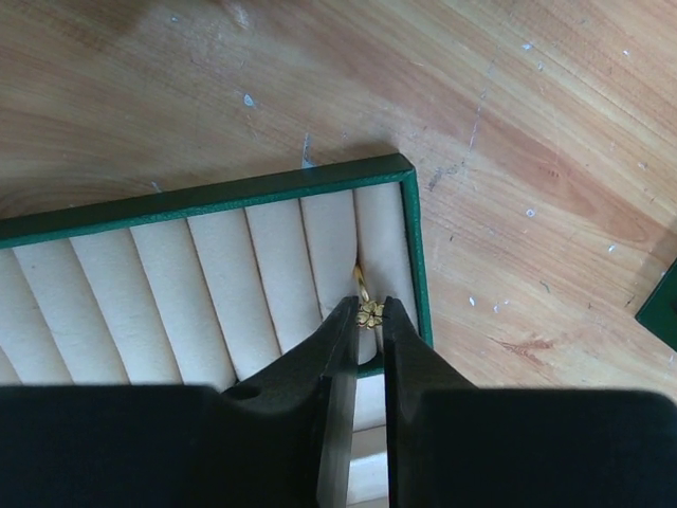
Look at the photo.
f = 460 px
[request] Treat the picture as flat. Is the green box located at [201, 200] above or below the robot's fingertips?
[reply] In the picture, the green box located at [201, 200] is above the robot's fingertips.
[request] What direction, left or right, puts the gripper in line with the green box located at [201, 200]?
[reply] Hmm, left.
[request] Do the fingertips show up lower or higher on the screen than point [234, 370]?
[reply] The fingertips are higher in the image.
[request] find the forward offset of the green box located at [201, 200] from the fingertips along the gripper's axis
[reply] Approx. 0.6 inches.
